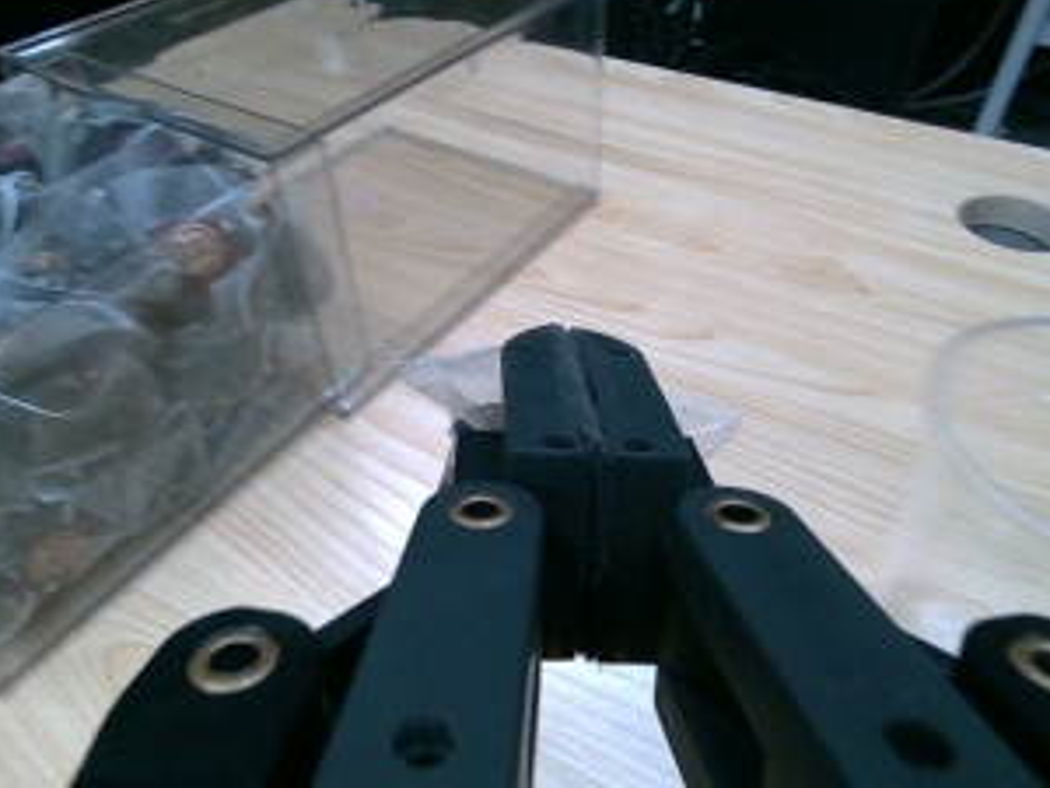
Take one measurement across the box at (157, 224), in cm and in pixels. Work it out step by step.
Actual size ≈ 17.7 cm
Edge pixels: (17, 46), (310, 416)
Apparent size = sqrt((310 - 17)^2 + (416 - 46)^2) = 472 px
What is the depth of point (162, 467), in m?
0.234
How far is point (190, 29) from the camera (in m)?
0.333
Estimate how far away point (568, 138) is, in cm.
34.5
